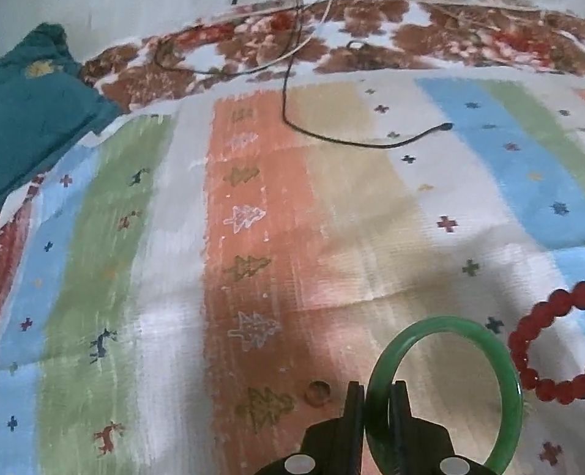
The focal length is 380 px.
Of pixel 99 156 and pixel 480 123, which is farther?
pixel 99 156

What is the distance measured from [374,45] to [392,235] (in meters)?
0.493

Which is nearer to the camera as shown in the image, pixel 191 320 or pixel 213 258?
pixel 191 320

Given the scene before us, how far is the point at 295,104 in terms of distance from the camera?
1.699 feet

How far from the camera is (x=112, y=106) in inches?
24.12

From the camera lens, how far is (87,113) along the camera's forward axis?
586mm

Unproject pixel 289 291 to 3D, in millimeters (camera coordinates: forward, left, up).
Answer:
(310, 3, -44)

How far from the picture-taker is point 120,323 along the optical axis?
30.7 cm

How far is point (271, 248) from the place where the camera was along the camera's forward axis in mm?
345

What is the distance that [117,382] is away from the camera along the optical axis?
0.271 metres

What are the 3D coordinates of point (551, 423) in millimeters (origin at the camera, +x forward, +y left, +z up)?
(197, -182, -130)

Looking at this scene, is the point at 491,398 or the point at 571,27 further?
the point at 571,27

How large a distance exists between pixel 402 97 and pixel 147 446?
52.5cm

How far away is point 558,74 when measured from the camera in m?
0.589

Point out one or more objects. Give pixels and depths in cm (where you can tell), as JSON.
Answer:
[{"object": "teal garment", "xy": [2, 126]}, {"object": "striped cloth", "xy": [259, 243], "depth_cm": 35.0}, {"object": "black cable", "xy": [380, 146]}, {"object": "green jade bangle", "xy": [513, 389]}, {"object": "red bracelet", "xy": [535, 328]}]

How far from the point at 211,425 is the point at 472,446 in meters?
0.183

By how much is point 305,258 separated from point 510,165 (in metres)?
0.272

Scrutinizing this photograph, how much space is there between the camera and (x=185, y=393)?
25.7 cm
